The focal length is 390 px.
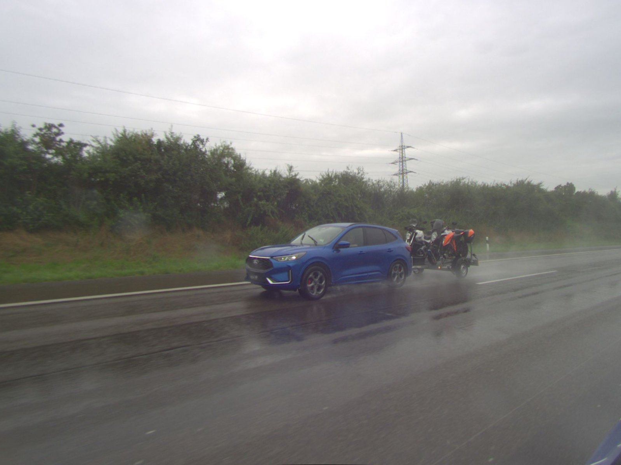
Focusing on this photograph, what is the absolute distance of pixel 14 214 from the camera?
1437 cm

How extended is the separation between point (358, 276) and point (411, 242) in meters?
2.28

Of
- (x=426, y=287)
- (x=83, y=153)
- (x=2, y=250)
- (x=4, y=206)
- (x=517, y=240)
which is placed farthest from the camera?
(x=517, y=240)

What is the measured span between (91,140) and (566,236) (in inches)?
1851

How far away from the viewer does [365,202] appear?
28.0 metres

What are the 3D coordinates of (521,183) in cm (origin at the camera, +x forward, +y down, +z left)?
(4228, -531, -2361)

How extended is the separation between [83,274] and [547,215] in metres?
47.0

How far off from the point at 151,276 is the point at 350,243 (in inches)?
257

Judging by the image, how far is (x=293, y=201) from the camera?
79.5ft

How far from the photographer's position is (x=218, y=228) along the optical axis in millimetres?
19168

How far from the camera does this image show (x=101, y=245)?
50.3 ft

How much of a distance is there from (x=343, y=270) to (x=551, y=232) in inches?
1652

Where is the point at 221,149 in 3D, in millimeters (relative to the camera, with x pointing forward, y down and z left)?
(20572, -4254, 4677)

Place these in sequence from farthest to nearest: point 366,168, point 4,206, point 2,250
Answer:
point 366,168 > point 4,206 > point 2,250

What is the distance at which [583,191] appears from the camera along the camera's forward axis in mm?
52179

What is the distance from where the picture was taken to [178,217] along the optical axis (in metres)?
18.5

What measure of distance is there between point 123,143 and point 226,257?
7.06 m

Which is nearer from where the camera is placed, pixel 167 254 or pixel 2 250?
pixel 2 250

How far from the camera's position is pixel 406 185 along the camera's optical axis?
3131cm

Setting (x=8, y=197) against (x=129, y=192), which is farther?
(x=129, y=192)

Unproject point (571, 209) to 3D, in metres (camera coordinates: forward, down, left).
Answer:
(47.98, -2.82, -33.36)

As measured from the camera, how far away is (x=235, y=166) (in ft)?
69.9

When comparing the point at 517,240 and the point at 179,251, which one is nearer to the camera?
the point at 179,251
